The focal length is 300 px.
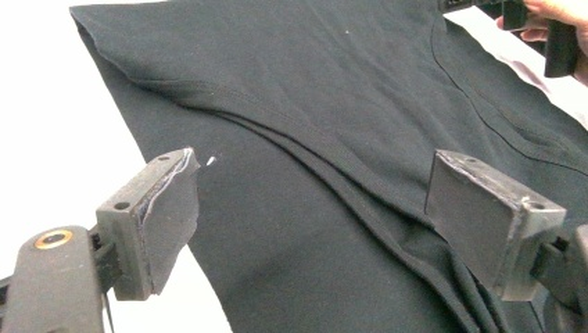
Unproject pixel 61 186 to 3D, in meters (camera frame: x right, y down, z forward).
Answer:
(-0.111, 0.009, 0.143)

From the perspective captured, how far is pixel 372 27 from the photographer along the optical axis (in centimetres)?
29.8

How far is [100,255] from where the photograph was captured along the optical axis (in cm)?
6.5

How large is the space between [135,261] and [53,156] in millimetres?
120

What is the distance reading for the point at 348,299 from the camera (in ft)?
0.496

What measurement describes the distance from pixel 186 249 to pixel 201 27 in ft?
0.565

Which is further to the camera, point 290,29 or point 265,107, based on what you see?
point 290,29

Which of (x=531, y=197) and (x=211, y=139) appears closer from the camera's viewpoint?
(x=531, y=197)

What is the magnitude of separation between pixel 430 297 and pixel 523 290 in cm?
10.5

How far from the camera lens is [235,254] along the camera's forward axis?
148 millimetres

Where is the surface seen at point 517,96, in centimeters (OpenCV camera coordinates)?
(22.8, -7.2, 30.3)

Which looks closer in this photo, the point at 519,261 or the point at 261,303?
the point at 519,261

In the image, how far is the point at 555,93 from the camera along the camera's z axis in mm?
329

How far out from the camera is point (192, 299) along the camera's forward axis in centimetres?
13.3

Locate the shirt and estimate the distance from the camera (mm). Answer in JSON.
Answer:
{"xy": [333, 139], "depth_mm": 205}

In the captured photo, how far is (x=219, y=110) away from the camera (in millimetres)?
191

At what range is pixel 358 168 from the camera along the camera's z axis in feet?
0.645

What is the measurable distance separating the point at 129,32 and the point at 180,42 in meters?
0.034
